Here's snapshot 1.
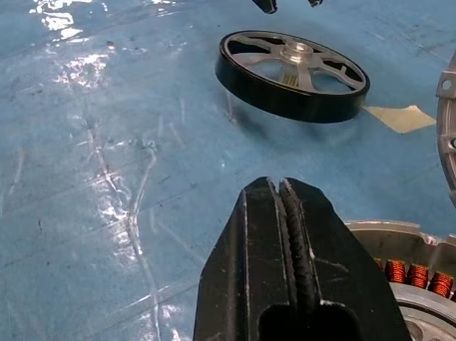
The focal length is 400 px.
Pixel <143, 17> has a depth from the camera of 35.7 centimetres.
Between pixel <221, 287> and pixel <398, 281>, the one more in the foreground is pixel <221, 287>.
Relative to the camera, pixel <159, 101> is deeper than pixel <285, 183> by 15.9 centimetres.
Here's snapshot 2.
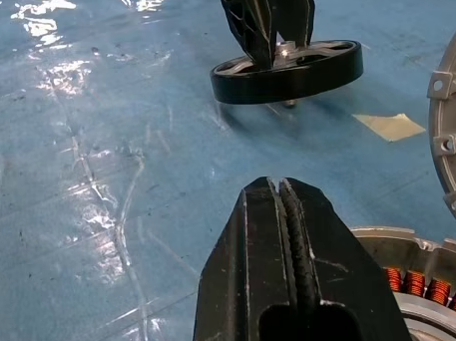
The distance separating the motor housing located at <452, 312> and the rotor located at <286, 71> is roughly 12.7 centimetres.
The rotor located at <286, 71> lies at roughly 19.4 centimetres from the camera.
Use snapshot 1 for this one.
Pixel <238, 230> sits 7.7 centimetres from the camera.
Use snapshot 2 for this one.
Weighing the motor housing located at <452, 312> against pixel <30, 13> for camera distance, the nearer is the motor housing located at <452, 312>.
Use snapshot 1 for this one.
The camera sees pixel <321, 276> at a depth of 6.5 centimetres.
